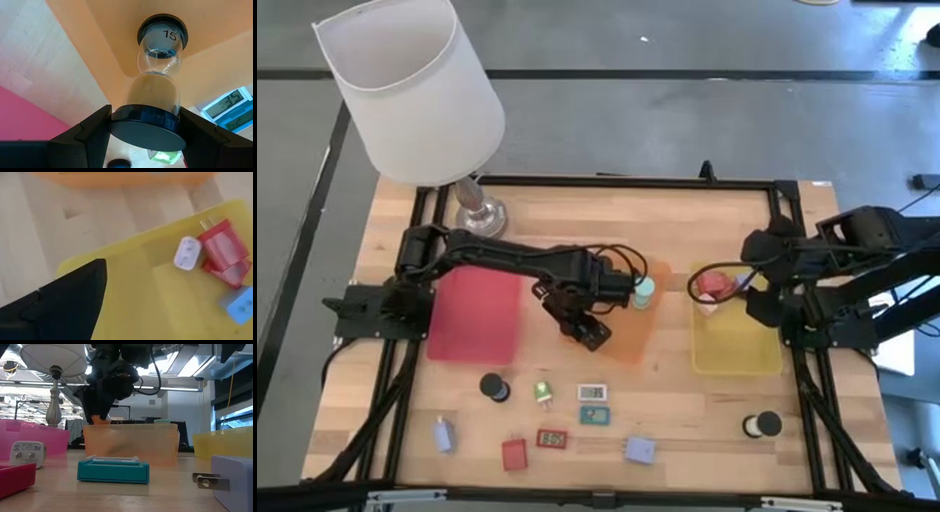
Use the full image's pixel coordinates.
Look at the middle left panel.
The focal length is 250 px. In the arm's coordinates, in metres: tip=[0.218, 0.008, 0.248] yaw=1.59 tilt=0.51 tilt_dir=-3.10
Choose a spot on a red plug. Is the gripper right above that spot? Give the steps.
Red plug: at (223, 250)
Spot straight below the gripper: (173, 267)
Error right in the picture ≈ 0.061 m
Error up in the picture ≈ 0.021 m
Picture right, in the arm's axes = (cos(yaw), sin(yaw)) = (cos(1.59), sin(1.59)) = (-0.019, 1.000)
Picture up, in the arm's axes = (-sin(yaw), cos(yaw)) = (-1.000, -0.019)
Move = error right * picture right + error up * picture up = 0.061 * (-0.019, 1.000) + 0.021 * (-1.000, -0.019) = (-0.022, 0.061) m
Target = tip + move = (0.218, 0.008) + (-0.022, 0.061) = (0.196, 0.069) m
Length of the move = sqrt((-0.022)^2 + 0.061^2) = 0.065 m
Lined up (within 0.02 m)? 0.065 >= 0.02, so no
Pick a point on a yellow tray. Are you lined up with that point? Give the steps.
Yellow tray: at (143, 297)
Spot straight below the gripper: (173, 267)
Error right in the picture ≈ -0.044 m
Error up in the picture ≈ -0.043 m
Picture right, in the arm's axes = (cos(yaw), sin(yaw)) = (cos(1.59), sin(1.59)) = (-0.019, 1.000)
Picture up, in the arm's axes = (-sin(yaw), cos(yaw)) = (-1.000, -0.019)
Move = error right * picture right + error up * picture up = -0.044 * (-0.019, 1.000) + (-0.043) * (-1.000, -0.019) = (0.044, -0.043) m
Target = tip + move = (0.218, 0.008) + (0.044, -0.043) = (0.262, -0.035) m
Length of the move = sqrt(0.044^2 + (-0.043)^2) = 0.062 m
Lined up (within 0.02 m)? 0.062 >= 0.02, so no
